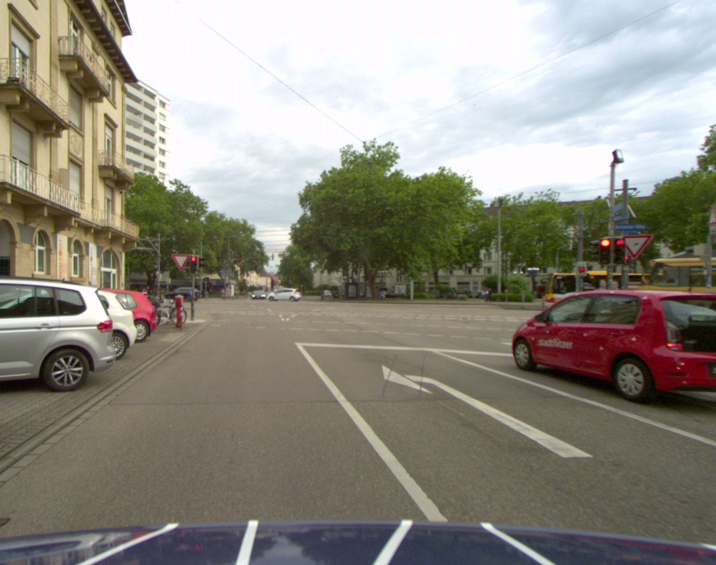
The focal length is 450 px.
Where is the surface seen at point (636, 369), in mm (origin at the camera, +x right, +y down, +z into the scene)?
(3316, 1098, 6616)

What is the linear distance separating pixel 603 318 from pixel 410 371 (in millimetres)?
3085

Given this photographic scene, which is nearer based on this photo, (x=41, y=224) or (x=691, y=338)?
(x=691, y=338)

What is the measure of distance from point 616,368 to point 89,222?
21219 millimetres

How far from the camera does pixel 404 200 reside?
5490cm

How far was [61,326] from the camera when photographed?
5.70 meters

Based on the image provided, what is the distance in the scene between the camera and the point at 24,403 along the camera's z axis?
5.46 meters

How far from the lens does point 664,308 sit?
6.66m

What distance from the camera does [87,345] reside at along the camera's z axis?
5.96 metres

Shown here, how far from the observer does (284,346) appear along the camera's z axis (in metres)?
12.1

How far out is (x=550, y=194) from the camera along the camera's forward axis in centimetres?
8662

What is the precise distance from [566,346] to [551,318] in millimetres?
783

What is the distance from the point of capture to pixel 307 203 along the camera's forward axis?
70895 mm

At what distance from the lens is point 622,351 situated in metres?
6.81

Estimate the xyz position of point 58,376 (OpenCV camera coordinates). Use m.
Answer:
(-4.31, 1.36, 5.72)

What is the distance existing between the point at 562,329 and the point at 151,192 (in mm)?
75219

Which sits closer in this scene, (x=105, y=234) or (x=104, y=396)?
(x=104, y=396)

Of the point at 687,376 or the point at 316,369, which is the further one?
the point at 316,369

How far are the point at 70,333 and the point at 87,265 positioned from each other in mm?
17922

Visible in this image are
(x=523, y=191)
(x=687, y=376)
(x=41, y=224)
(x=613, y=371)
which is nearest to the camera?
(x=687, y=376)

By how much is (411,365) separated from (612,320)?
3412 mm

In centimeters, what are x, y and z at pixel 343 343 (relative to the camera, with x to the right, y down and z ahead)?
(-57, 173, 1313)

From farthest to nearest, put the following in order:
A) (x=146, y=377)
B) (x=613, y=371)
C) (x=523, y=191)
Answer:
(x=523, y=191) > (x=146, y=377) > (x=613, y=371)
